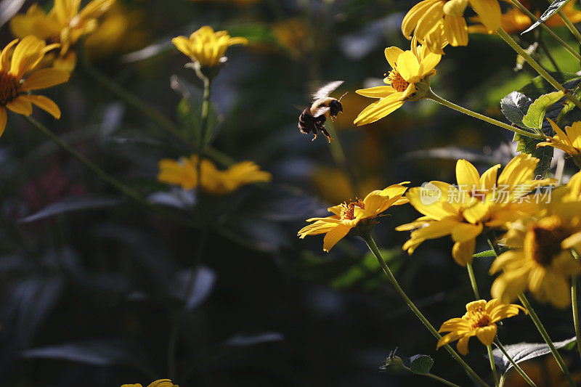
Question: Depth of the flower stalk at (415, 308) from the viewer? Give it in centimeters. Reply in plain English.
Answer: Seen from the camera, the flower stalk at (415, 308) lies at a depth of 29.7 cm.

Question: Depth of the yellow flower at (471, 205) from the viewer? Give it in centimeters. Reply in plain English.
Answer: Seen from the camera, the yellow flower at (471, 205) lies at a depth of 26.7 cm.

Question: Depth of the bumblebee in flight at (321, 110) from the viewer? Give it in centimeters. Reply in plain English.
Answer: Seen from the camera, the bumblebee in flight at (321, 110) lies at a depth of 34.1 cm.

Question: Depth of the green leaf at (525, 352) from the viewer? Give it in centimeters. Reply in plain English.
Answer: Seen from the camera, the green leaf at (525, 352) lies at a depth of 31.7 cm.

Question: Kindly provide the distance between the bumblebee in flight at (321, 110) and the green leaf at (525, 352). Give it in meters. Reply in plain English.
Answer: Straight-line distance, the bumblebee in flight at (321, 110) to the green leaf at (525, 352): 0.128 m.

